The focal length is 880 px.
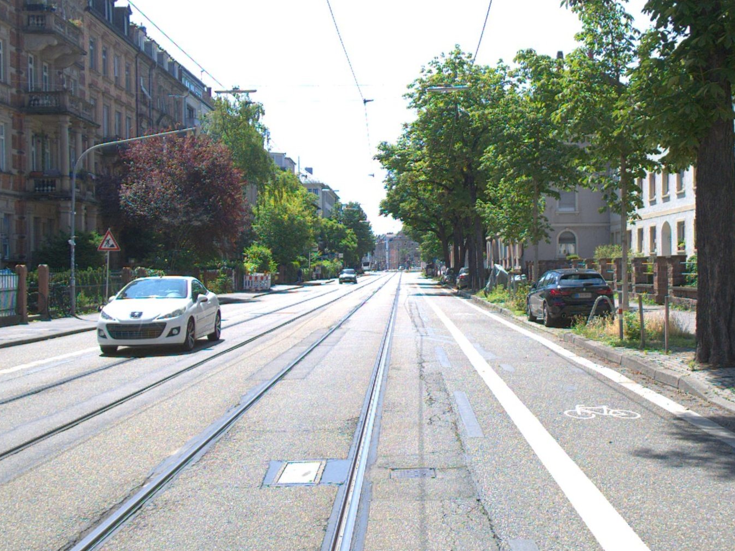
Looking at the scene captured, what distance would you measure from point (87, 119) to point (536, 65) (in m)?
30.8

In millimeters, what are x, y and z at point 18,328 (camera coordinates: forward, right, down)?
(22886, -8758, 1266)

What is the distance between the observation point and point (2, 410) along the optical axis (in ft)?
31.7

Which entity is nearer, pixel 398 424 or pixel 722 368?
pixel 398 424

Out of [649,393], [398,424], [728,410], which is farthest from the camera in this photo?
[649,393]

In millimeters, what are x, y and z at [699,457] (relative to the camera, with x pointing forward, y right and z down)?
(6732, 2575, 1346)

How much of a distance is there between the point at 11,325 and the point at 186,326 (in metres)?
8.84

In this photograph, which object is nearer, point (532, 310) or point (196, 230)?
point (532, 310)

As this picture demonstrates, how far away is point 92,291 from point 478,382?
26.2 m

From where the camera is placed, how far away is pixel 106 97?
53357 millimetres

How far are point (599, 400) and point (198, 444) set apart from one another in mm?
4440

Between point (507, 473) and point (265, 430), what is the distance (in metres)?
2.69

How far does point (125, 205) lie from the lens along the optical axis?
46.2 m

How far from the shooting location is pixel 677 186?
151 ft

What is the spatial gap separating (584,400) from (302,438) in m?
3.48

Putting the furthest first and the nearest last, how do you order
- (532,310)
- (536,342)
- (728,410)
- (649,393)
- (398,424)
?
(532,310), (536,342), (649,393), (728,410), (398,424)

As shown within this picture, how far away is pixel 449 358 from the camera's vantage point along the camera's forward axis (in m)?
14.0

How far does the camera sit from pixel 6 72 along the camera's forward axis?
40285 mm

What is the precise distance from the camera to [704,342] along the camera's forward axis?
38.7 ft

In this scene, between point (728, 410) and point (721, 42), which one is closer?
point (728, 410)

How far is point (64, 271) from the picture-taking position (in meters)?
32.0

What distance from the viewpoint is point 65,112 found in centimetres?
4163

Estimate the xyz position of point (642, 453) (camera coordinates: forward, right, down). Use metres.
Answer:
(6.91, 2.18, 1.35)
